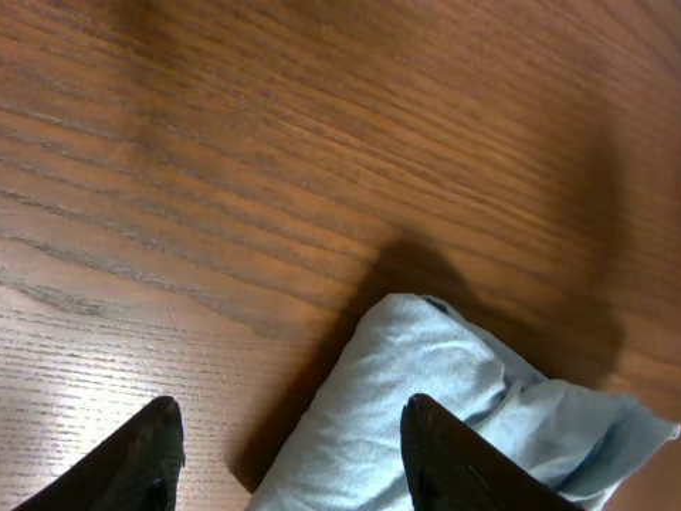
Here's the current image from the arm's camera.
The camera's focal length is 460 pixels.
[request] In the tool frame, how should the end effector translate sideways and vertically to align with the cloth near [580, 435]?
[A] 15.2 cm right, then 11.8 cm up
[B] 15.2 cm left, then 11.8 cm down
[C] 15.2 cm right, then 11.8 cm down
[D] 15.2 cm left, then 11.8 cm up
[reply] C
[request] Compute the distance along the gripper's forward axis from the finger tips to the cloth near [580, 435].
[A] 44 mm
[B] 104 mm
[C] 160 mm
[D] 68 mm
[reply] B
